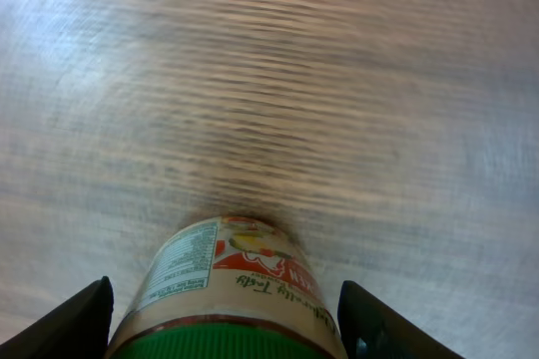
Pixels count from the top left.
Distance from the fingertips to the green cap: 3.5 cm.
